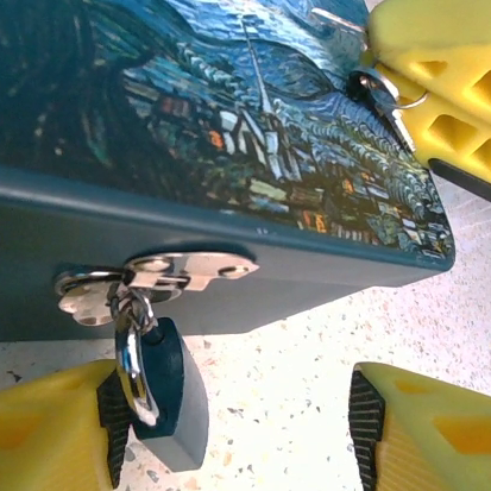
In this photo, which edge of the padlock located at 170,395 faces toward the key located at 375,86: right or left? right
Cutting the photo along a vertical line between the padlock located at 170,395 and the key located at 375,86, which half, left or right, would the key located at 375,86 end up in? right
Measuring in pixels up from the bottom edge of the photo, is the key located at 375,86 at a lesser height than the padlock located at 170,395? no
If objects in the photo were listed from top to bottom, which of the padlock located at 170,395 or the key located at 375,86 would come earlier? the key
